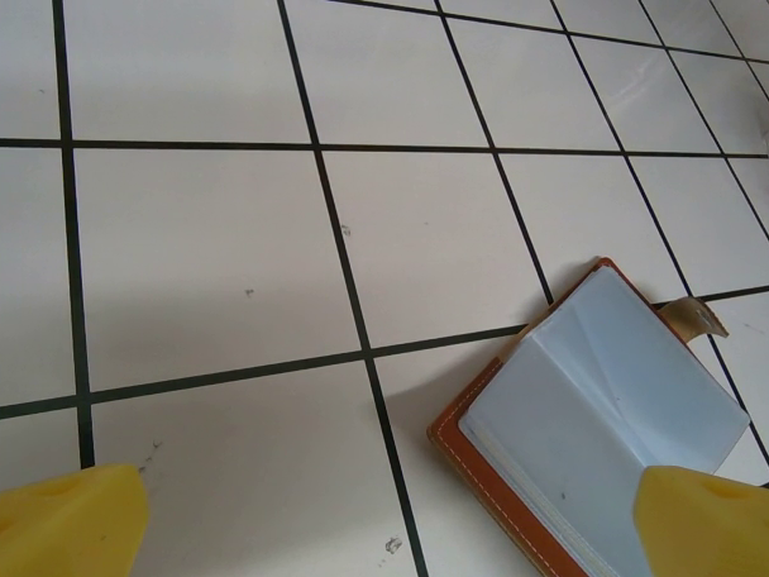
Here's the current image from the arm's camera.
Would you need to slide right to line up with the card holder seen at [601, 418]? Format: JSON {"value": true}
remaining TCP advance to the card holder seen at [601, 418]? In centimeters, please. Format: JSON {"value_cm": 10.2}
